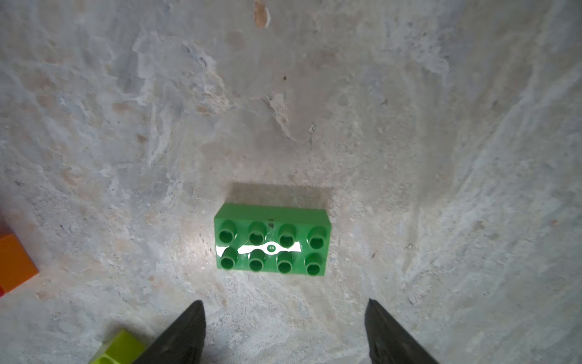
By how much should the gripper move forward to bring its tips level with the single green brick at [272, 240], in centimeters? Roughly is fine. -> The single green brick at [272, 240]: 3 centimeters.
